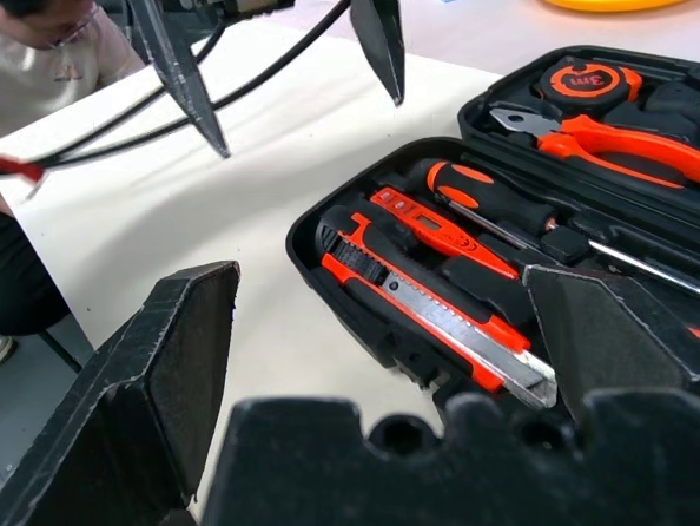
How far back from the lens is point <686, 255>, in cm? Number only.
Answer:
21.0
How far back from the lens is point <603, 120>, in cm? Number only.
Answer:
29.0
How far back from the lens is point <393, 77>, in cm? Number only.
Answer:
19.3
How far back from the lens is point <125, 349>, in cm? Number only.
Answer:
6.3
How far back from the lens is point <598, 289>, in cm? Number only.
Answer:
7.6
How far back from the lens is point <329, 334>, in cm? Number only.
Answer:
25.4
